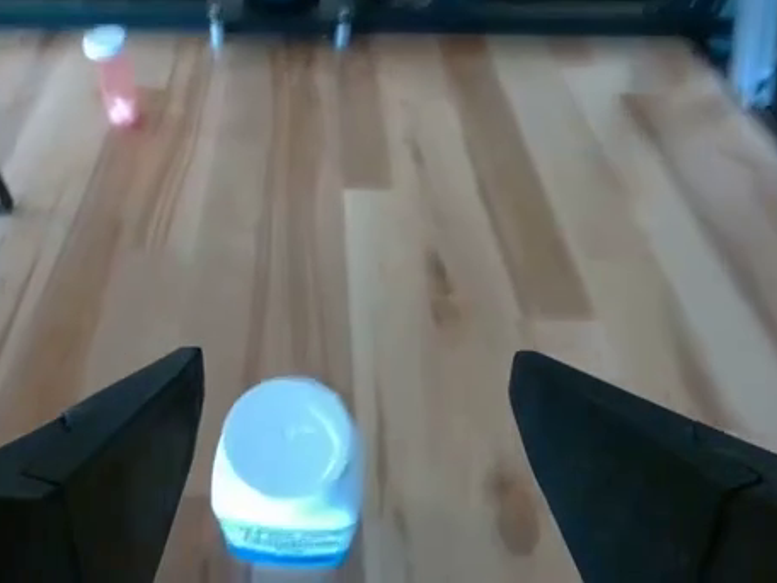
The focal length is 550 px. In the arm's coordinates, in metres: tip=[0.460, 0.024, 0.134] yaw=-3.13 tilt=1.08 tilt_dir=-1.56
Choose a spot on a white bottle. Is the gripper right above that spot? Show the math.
White bottle: pixel (290, 462)
Spot straight below the gripper: (351, 521)
Offset right in the image ~ -0.018 m
Offset up in the image ~ 0.008 m
Image right, in the arm's axes = (cos(yaw), sin(yaw)) = (cos(-3.13), sin(-3.13)) = (-1.000, -0.012)
Image up, in the arm's axes = (-sin(yaw), cos(yaw)) = (0.012, -1.000)
Move = offset right * image right + offset up * image up = -0.018 * (-1.000, -0.012) + 0.008 * (0.012, -1.000) = (0.018, -0.008) m
Target = tip + move = (0.460, 0.024) + (0.018, -0.008) = (0.478, 0.016) m
Distance to move = sqrt(0.018**2 + (-0.008)**2) = 0.01970 m
Lined up (within 0.02 m)? 0.01970 < 0.02, so yes
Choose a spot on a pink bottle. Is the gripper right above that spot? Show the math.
Pink bottle: pixel (104, 40)
Spot straight below the gripper: (351, 521)
Offset right in the image ~ -0.148 m
Offset up in the image ~ 0.292 m
Image right, in the arm's axes = (cos(yaw), sin(yaw)) = (cos(-3.13), sin(-3.13)) = (-1.000, -0.012)
Image up, in the arm's axes = (-sin(yaw), cos(yaw)) = (0.012, -1.000)
Move = offset right * image right + offset up * image up = -0.148 * (-1.000, -0.012) + 0.292 * (0.012, -1.000) = (0.152, -0.290) m
Target = tip + move = (0.460, 0.024) + (0.152, -0.290) = (0.612, -0.266) m
Distance to move = sqrt(0.152**2 + (-0.290)**2) = 0.327 m
Lined up (within 0.02 m)? 0.327 >= 0.02, so no
